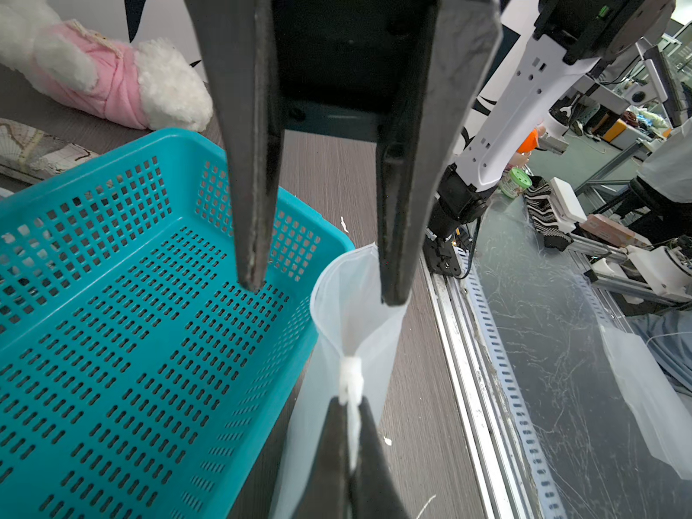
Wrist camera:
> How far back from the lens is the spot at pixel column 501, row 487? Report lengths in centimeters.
~36.7cm
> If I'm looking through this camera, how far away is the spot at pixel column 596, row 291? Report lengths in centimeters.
~70.9cm
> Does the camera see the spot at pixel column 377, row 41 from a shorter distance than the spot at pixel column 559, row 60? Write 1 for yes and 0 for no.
1
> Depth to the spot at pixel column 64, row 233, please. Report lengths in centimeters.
~26.4cm
